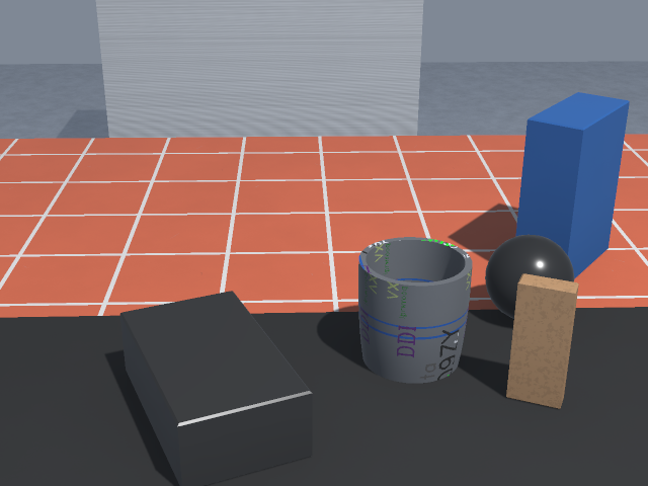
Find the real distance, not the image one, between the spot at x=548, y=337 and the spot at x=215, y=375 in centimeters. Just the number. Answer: 14
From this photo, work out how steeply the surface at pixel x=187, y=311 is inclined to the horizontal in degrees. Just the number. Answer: 0
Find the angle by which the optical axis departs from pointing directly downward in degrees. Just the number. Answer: 66
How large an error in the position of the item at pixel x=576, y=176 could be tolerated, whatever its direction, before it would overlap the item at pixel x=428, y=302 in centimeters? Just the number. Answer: 8
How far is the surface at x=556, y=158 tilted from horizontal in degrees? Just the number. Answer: 90
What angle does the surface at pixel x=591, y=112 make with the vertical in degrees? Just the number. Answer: 90
